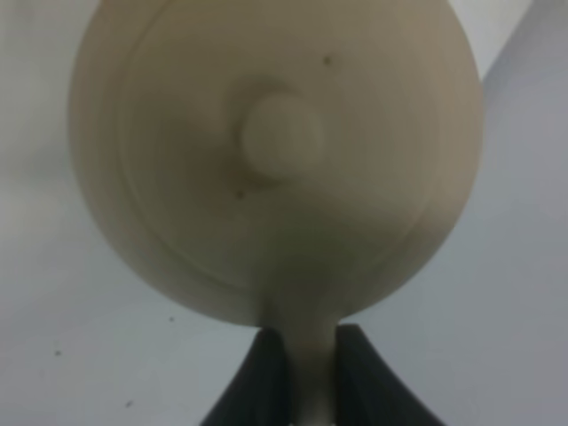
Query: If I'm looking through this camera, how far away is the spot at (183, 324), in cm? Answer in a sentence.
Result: In this image, the depth of the spot at (183, 324) is roughly 32.6 centimetres.
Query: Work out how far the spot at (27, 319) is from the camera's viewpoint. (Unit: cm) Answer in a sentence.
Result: Seen from the camera, the spot at (27, 319) lies at a depth of 23.4 centimetres.
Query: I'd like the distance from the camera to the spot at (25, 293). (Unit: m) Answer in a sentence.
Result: Looking through the camera, the spot at (25, 293) is about 0.223 metres away.
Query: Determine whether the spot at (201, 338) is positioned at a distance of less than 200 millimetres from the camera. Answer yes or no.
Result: no
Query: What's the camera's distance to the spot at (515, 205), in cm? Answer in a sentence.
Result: The spot at (515, 205) lies at roughly 44.3 centimetres from the camera.
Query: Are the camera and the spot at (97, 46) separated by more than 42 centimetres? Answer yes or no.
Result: no
